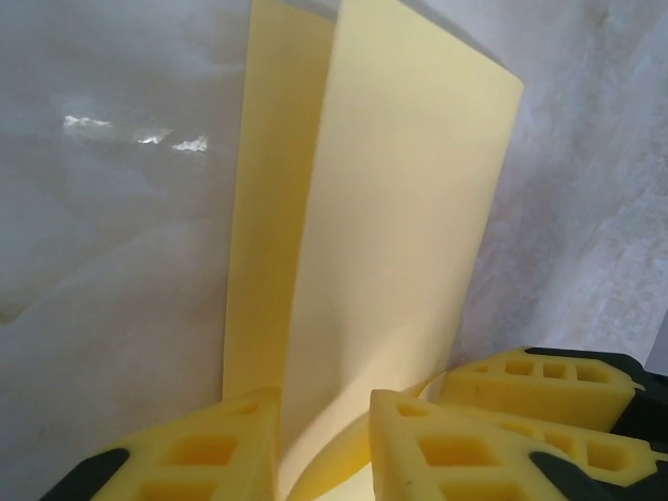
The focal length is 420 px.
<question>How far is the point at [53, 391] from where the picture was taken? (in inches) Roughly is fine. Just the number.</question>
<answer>3</answer>
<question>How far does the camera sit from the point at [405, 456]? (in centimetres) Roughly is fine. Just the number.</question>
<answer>6</answer>
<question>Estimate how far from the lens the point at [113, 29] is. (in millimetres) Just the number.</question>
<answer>61</answer>
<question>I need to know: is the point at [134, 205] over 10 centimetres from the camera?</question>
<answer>No</answer>
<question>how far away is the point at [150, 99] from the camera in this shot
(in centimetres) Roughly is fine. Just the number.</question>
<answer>7</answer>
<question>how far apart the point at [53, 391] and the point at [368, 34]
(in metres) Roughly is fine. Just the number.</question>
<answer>0.09</answer>
